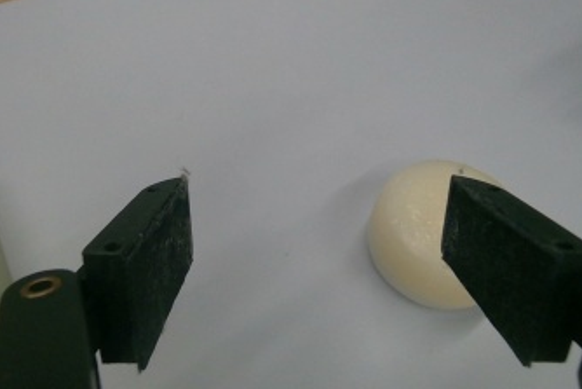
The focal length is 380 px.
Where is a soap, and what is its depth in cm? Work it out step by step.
Location: (408, 215)
Opposite edges: (413, 301), (444, 161)
Size in pixels = √((444 - 413)² + (301 - 161)²) = 143 px
True size ≈ 6.5 cm
Distance = focal length · true size / size in pixels = 380 · 6.5 / 143 = 17.3 cm
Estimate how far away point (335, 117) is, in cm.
24.2
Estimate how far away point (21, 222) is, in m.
0.19
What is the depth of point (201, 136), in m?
0.23
